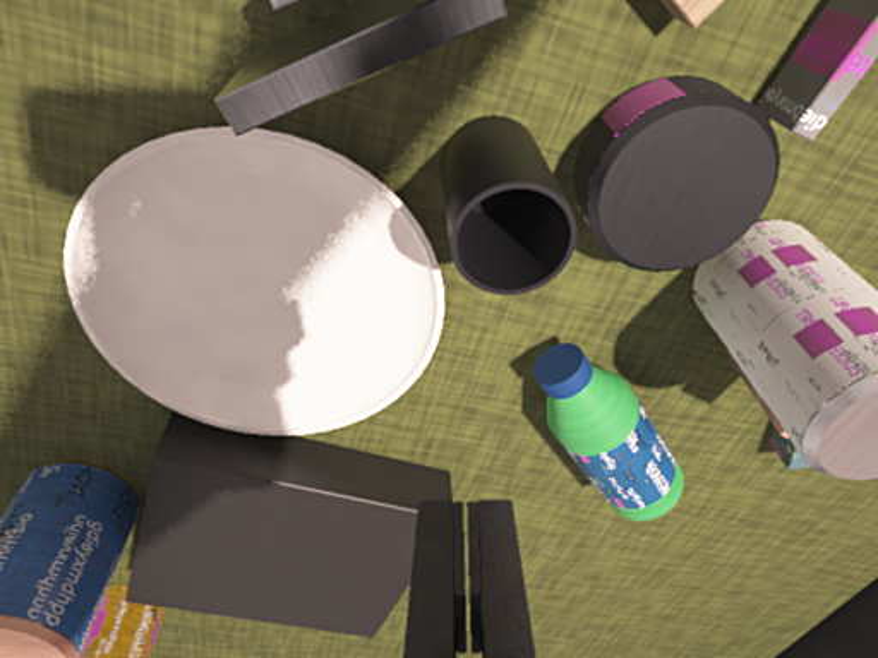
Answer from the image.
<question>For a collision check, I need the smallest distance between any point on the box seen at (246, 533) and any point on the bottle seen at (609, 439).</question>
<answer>86 mm</answer>
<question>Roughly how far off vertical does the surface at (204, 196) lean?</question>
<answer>90°</answer>
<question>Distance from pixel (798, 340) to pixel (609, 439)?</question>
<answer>114 mm</answer>
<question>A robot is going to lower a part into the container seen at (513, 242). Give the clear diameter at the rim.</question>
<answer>44 mm</answer>
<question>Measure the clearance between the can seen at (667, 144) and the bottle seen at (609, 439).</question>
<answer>57 mm</answer>
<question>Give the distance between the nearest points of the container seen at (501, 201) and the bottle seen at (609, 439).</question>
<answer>85 mm</answer>
